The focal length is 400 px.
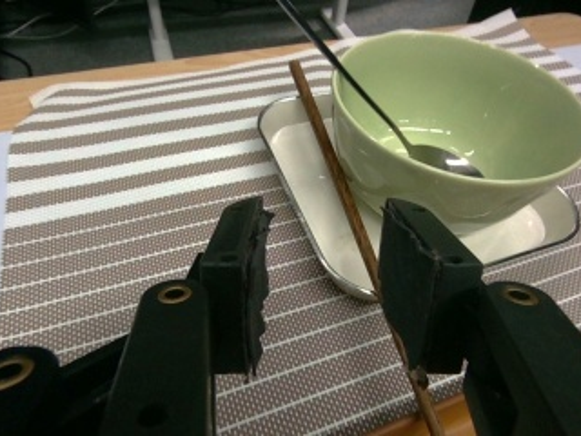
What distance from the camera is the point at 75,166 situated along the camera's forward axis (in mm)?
232

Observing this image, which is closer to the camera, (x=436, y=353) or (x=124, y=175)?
(x=436, y=353)

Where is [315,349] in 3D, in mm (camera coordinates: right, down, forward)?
(11, 58, 172)

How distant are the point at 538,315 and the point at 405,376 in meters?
0.12

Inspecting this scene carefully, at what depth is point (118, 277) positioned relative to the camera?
188 mm

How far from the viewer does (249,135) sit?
10.29 inches

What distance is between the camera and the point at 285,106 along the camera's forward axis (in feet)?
0.84

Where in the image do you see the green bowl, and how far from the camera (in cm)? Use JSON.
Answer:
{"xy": [456, 128], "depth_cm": 24.0}

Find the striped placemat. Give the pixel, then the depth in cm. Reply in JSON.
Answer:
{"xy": [111, 209], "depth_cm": 21.3}

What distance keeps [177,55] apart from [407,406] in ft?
4.98

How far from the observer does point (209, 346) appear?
0.196 ft

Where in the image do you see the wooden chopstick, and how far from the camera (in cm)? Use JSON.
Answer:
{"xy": [336, 178], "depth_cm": 20.4}

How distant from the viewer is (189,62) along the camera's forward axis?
1.146 ft

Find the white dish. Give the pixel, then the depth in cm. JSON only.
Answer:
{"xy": [302, 171], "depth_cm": 24.1}

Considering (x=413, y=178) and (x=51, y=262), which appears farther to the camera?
(x=51, y=262)

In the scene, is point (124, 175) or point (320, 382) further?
point (124, 175)

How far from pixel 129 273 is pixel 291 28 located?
165.9 centimetres

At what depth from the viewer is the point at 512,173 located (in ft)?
0.70

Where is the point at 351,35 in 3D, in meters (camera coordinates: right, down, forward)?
(0.239, -0.722, 1.559)

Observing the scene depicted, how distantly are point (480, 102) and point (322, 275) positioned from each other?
0.456 feet

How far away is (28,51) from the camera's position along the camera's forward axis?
4.635 feet
